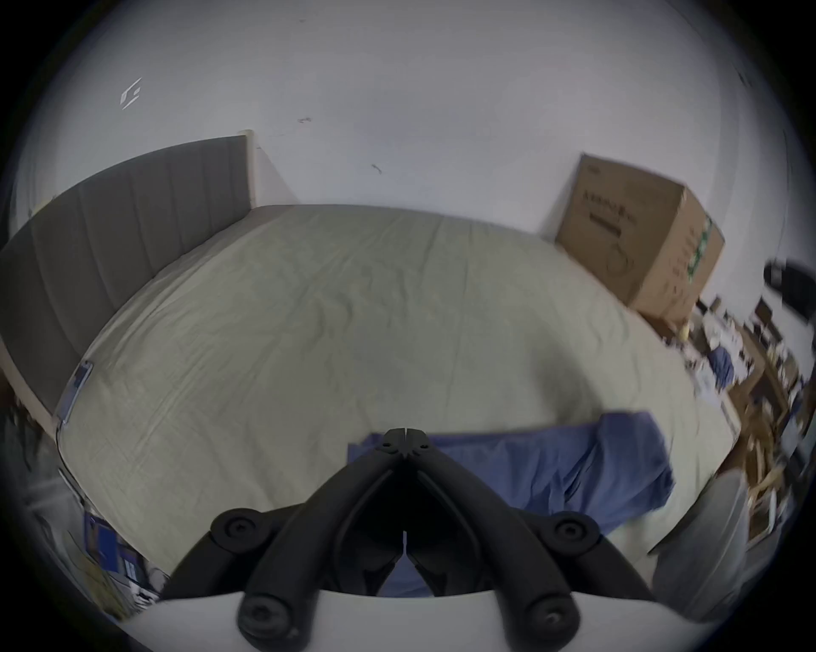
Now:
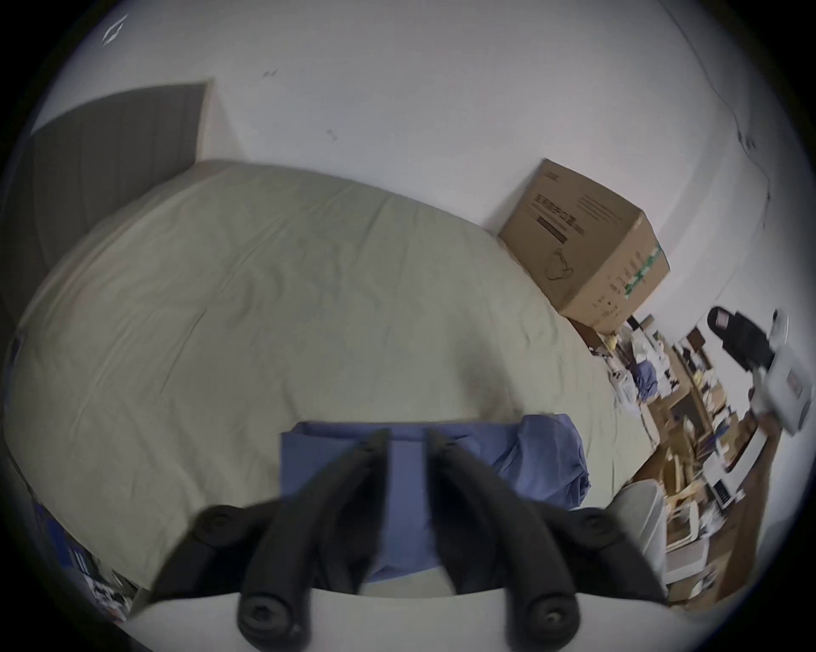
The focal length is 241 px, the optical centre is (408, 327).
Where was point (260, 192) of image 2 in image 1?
[318, 231]
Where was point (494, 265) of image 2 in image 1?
[555, 270]
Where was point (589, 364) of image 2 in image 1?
[664, 357]
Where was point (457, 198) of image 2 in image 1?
[508, 210]
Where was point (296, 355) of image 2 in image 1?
[370, 371]
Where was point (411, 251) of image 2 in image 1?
[472, 266]
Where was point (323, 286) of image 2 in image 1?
[391, 307]
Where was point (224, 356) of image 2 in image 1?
[300, 376]
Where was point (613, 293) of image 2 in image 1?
[676, 278]
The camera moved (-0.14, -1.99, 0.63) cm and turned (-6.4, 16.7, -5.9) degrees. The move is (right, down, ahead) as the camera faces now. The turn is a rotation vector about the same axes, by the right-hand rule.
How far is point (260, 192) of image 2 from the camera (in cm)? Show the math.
Match in image 1: (318, 231)
Lens distortion: too large to triangulate
Depth by eye ≈ 52.2 cm
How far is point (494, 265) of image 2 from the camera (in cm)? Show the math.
Match in image 1: (555, 270)
Lens distortion: too large to triangulate
Depth by eye ≈ 77.1 cm
